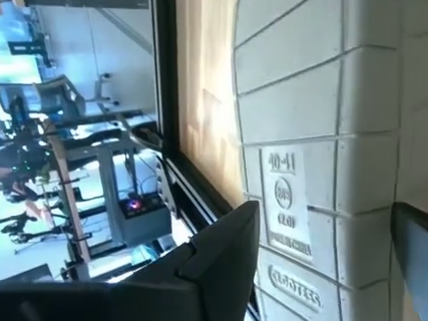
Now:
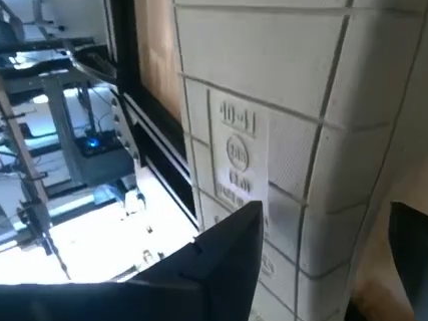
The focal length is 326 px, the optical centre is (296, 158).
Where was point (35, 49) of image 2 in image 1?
[93, 122]
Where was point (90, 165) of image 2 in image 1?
[131, 225]
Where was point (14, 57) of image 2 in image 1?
[75, 129]
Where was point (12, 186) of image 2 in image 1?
[59, 246]
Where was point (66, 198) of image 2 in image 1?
[106, 258]
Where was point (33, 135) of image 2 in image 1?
[83, 198]
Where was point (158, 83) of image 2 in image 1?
[193, 149]
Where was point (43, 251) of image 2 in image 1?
hidden
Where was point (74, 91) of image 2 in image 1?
[122, 157]
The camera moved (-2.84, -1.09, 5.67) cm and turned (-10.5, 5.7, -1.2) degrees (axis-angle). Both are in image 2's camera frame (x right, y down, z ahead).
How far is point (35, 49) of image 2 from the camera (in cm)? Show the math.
In image 1: (93, 122)
Lens distortion: small
Without the rotation = (93, 122) rotated by (10.5, -5.7, 1.2) degrees = (36, 49)
Shift in x = 36 - 35 = 1 px, too small to triangulate
Estimated depth ≈ 296.1 cm
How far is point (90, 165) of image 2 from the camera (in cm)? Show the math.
In image 1: (131, 225)
Lens distortion: small
Without the rotation = (131, 225) rotated by (10.5, -5.7, 1.2) degrees = (91, 162)
Shift in y = 162 - 165 = -3 px, too small to triangulate
Estimated depth ≈ 303.2 cm
